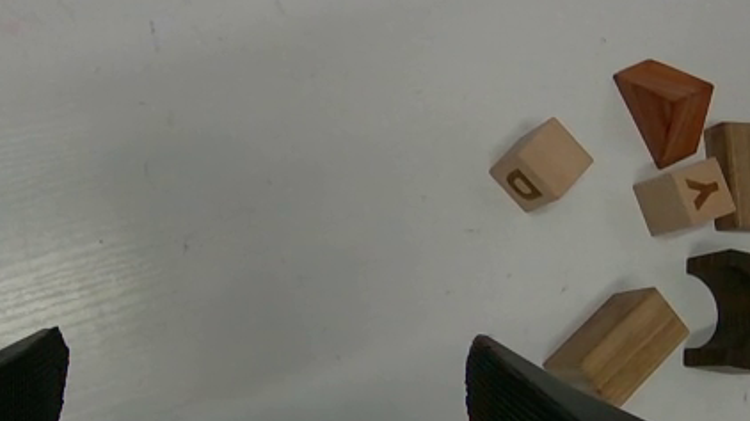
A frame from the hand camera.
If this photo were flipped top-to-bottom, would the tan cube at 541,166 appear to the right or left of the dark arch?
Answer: Left
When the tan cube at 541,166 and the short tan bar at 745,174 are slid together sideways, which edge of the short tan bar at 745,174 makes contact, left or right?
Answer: Left
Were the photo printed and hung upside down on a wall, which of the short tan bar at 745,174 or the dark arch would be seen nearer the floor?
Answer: The short tan bar
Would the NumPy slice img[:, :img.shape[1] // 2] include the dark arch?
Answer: No
